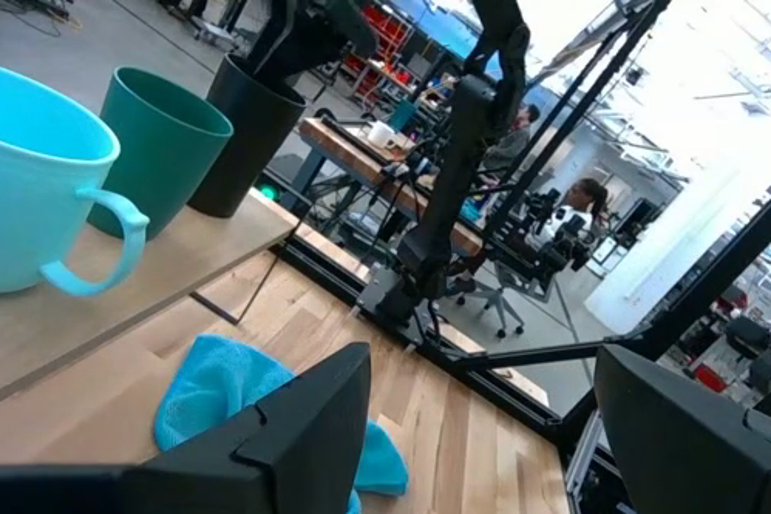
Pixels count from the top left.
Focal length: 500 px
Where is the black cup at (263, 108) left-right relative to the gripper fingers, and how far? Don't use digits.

Left by seventeen centimetres.

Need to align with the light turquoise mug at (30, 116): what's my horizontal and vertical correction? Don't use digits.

Left by twenty-three centimetres, up by five centimetres.

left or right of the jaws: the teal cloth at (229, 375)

Left.

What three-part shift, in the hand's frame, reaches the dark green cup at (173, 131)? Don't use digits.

Left by eighteen centimetres, up by four centimetres, forward by twenty-three centimetres.

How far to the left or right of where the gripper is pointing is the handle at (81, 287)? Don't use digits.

Left by twenty centimetres.

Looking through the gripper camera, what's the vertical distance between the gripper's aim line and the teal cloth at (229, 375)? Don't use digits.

Down by nineteen centimetres.

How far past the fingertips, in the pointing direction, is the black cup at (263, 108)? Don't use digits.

Thirty-five centimetres.

